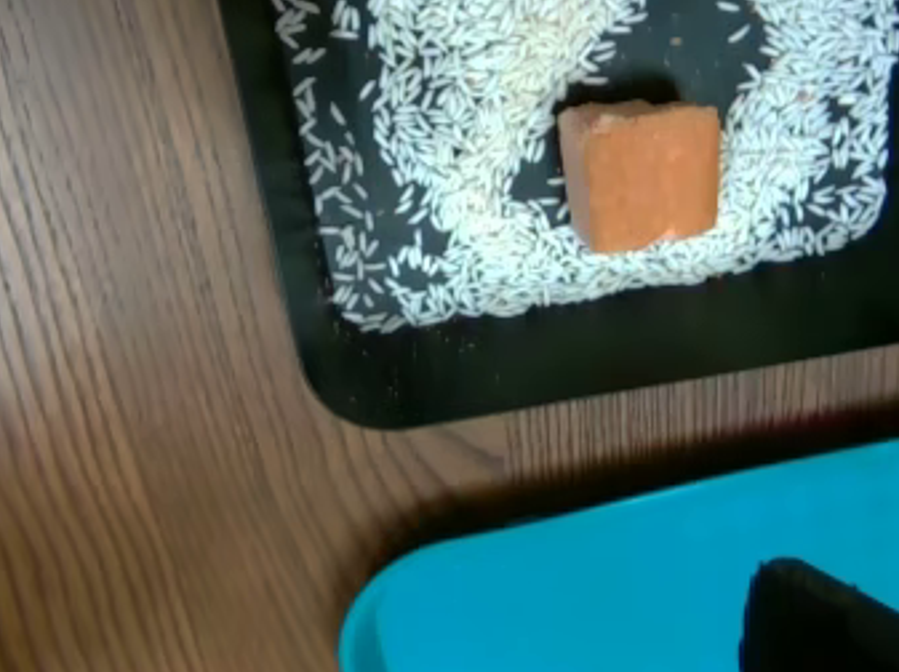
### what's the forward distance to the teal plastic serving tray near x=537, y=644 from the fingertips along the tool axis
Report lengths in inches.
6.4 inches

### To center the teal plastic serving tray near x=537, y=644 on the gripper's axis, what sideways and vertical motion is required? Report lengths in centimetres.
right: 7.6 centimetres, then down: 19.2 centimetres

